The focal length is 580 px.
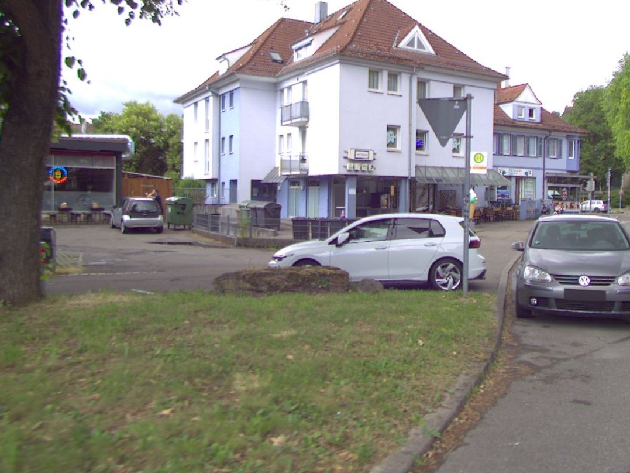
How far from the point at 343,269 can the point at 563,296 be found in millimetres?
3471

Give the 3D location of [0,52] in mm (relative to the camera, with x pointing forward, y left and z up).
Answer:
(7766, 4202, 2373)

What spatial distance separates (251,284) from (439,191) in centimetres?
4090

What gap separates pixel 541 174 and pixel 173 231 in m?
34.7

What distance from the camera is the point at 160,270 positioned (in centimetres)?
1351

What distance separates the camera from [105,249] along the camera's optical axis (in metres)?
17.5

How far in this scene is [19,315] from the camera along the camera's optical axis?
22.4 ft

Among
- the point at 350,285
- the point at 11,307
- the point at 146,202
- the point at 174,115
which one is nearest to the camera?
the point at 11,307

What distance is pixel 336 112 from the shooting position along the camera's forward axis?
96.9 feet

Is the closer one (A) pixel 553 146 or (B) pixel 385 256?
(B) pixel 385 256

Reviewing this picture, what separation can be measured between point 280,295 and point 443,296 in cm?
239

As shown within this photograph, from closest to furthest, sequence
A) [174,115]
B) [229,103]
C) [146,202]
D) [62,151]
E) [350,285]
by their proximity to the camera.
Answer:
[350,285]
[146,202]
[62,151]
[229,103]
[174,115]

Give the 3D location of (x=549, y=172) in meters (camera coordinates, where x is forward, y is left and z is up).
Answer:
(48.68, -19.92, 5.23)

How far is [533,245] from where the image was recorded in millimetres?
8599

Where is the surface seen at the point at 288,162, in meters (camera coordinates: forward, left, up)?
(34.45, 1.59, 4.25)

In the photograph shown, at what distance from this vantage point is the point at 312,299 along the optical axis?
753cm

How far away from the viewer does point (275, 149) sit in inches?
1489

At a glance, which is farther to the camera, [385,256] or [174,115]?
[174,115]

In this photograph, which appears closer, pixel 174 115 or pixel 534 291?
pixel 534 291

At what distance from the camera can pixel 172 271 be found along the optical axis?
13.4 metres

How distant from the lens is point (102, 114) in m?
51.3

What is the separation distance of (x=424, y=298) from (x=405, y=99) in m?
24.9

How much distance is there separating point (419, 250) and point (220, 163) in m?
30.6
